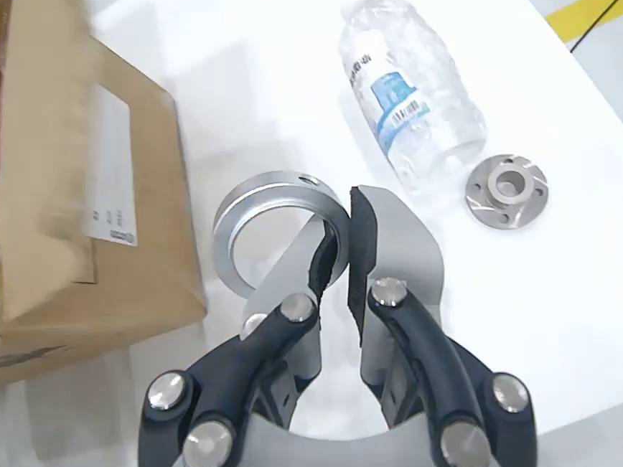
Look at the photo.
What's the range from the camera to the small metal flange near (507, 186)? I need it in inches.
9.8 in.

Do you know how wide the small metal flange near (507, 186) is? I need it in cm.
5.6 cm.

